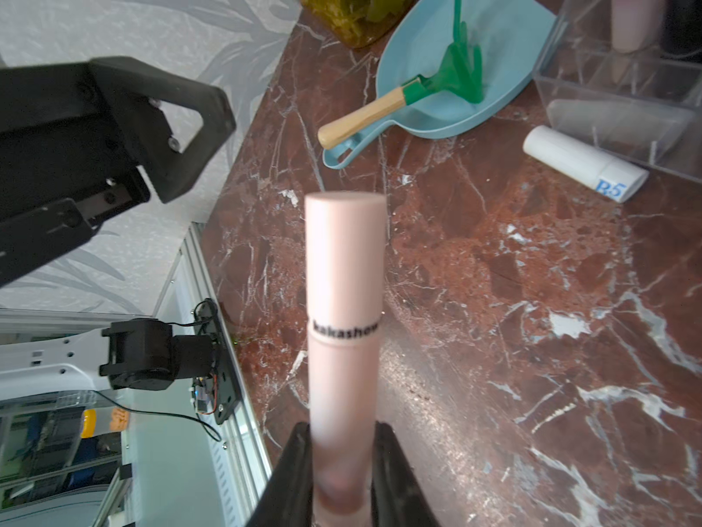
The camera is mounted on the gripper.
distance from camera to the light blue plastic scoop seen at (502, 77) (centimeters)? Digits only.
24.4
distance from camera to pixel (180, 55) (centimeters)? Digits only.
49.1
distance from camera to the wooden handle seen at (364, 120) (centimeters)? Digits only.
28.5
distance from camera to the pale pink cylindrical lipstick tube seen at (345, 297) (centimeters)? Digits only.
6.5
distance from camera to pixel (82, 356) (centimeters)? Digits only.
34.3
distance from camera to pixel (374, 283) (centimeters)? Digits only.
6.6
